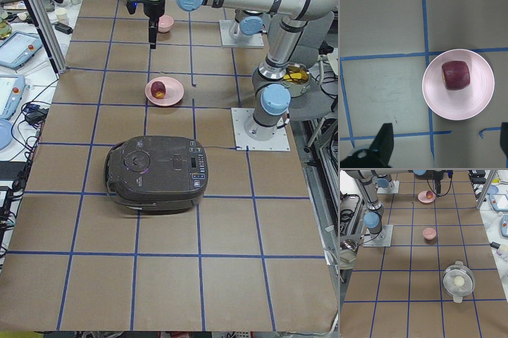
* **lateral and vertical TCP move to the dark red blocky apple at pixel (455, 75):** 34 mm right, then 4 mm up
